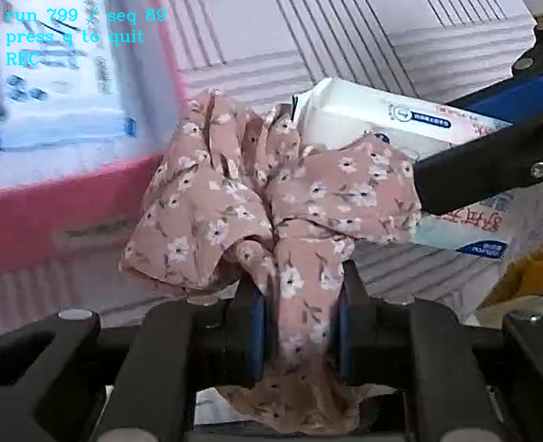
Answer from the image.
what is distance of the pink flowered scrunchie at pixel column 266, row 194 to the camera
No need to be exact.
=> Approx. 15 cm
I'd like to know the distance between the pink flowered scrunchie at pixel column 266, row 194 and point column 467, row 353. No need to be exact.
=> Approx. 8 cm
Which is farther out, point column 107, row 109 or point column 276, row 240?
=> Point column 107, row 109
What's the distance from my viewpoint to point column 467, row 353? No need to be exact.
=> Approx. 8 cm
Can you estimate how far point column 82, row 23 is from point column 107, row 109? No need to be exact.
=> Approx. 7 cm
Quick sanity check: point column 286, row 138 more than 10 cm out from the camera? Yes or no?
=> Yes
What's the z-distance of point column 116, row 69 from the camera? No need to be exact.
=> Approx. 34 cm
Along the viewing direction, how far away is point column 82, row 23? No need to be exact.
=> Approx. 34 cm
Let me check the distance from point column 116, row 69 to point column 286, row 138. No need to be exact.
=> Approx. 21 cm
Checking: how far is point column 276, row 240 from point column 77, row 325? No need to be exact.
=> Approx. 6 cm
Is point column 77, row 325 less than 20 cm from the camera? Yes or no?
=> Yes
